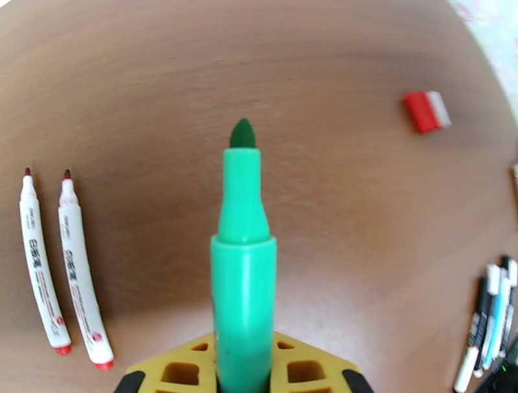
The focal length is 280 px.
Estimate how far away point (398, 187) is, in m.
0.191
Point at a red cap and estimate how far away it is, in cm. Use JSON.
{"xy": [61, 351], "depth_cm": 12.3}
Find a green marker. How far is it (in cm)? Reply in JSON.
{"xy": [243, 249], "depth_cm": 4.9}
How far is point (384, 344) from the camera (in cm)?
17.1
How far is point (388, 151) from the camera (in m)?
0.194
